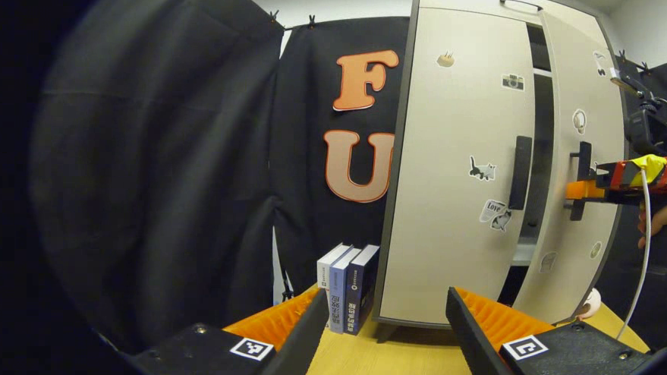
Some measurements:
The shoe cabinet located at <451, 163> or the point at <325, 93>: which one is farther away from the camera?
A) the point at <325, 93>
B) the shoe cabinet located at <451, 163>
A
Is the point at <206, 124> or is the point at <284, 315> the farther one from the camera?
A) the point at <284, 315>
B) the point at <206, 124>
B
Roughly how far is the point at <331, 4> from the point at <325, 93> in the actual scene?
A) 10.6 inches
B) 28.5 inches
C) 17.4 inches
B
Estimate the distance between the camera and the point at <231, 19>.
A) 28.2 inches
B) 13.4 inches
A
please estimate depth for the point at <331, 4>
A) 66.1 inches
B) 42.1 inches
B
From the camera, how far is the point at <416, 80>?
A) 31.6 inches
B) 16.7 inches
B
Is it more than 110 inches from the camera to the point at <336, 190>?
A) Yes
B) No
B
